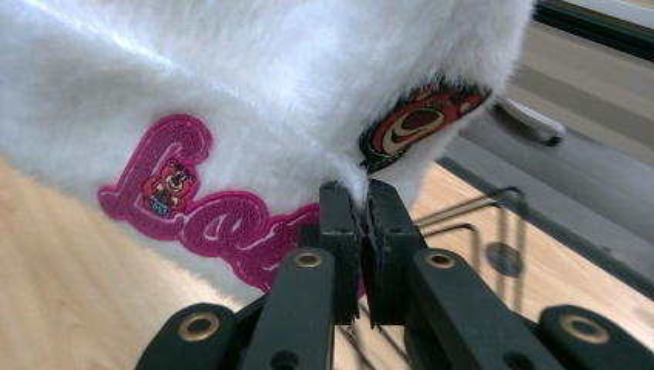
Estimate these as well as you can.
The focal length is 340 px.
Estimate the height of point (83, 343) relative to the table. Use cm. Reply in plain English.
Its height is 0.0 cm.
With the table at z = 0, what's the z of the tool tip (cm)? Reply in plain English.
I'd estimate 23.7 cm.
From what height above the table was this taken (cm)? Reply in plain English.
It's 31.8 cm up.
